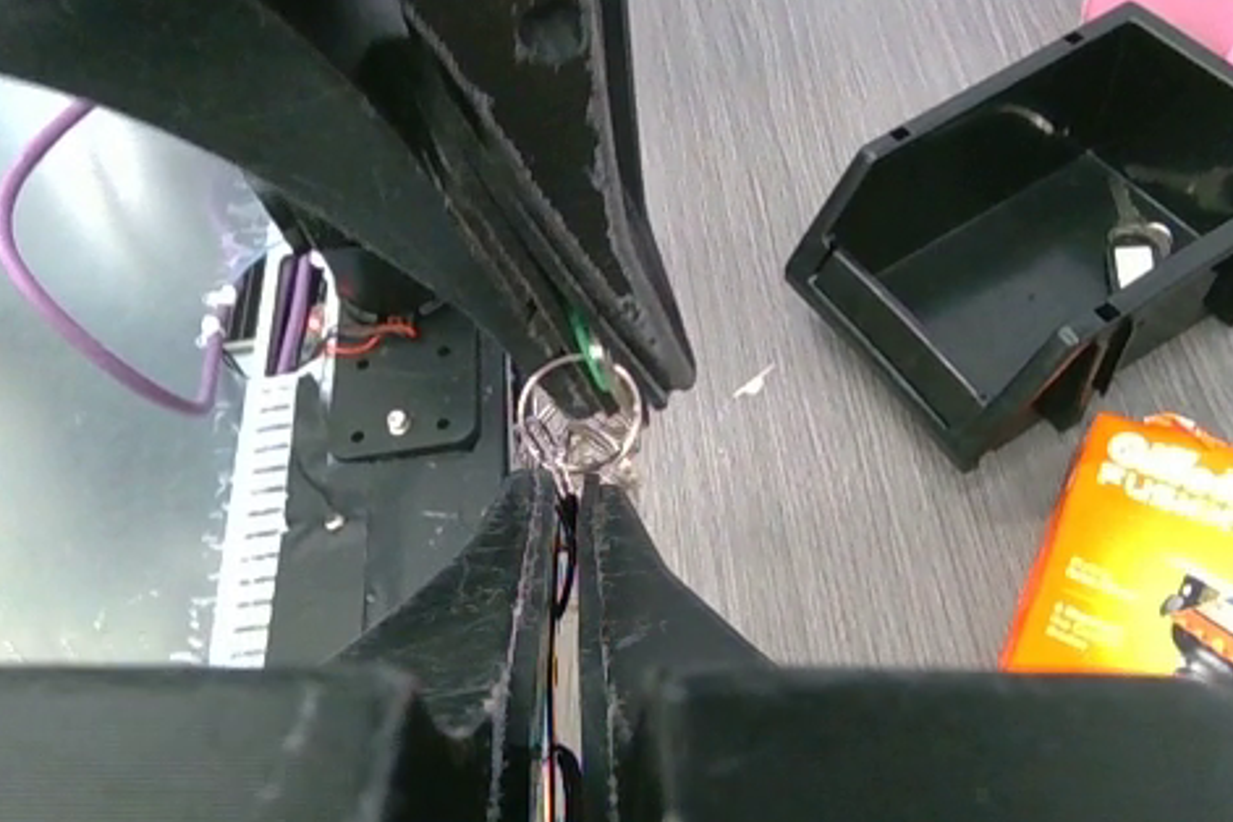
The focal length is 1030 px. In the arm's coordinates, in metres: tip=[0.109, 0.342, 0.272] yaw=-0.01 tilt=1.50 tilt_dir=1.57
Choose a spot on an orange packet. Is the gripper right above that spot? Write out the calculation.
Orange packet: pixel (1202, 561)
Spot straight below the gripper: (563, 502)
Error right in the image ≈ 0.182 m
Error up in the image ≈ 0.083 m (measured in the arm's xy plane; from this camera angle, the point appears below the landing spot)
Image right, in the arm's axes = (cos(yaw), sin(yaw)) = (cos(-0.01), sin(-0.01)) = (1.000, -0.010)
Image up, in the arm's axes = (-sin(yaw), cos(yaw)) = (0.010, 1.000)
Move = error right · image right + error up · image up = 0.182 · (1.000, -0.010) + 0.083 · (0.010, 1.000) = (0.183, 0.081) m
Target = tip + move = (0.109, 0.342) + (0.183, 0.081) = (0.292, 0.423) m
Distance to move = √(0.183² + 0.081²) = 0.200 m
Lined up (within 0.02 m)? 0.200 ≥ 0.02, so no
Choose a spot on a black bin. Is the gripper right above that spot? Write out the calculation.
Black bin: pixel (954, 255)
Spot straight below the gripper: (563, 502)
Error right in the image ≈ 0.132 m
Error up in the image ≈ 0.245 m
Image right, in the arm's axes = (cos(yaw), sin(yaw)) = (cos(-0.01), sin(-0.01)) = (1.000, -0.010)
Image up, in the arm's axes = (-sin(yaw), cos(yaw)) = (0.010, 1.000)
Move = error right · image right + error up · image up = 0.132 · (1.000, -0.010) + 0.245 · (0.010, 1.000) = (0.134, 0.244) m
Target = tip + move = (0.109, 0.342) + (0.134, 0.244) = (0.243, 0.586) m
Distance to move = √(0.134² + 0.244²) = 0.278 m
Lined up (within 0.02 m)? 0.278 ≥ 0.02, so no
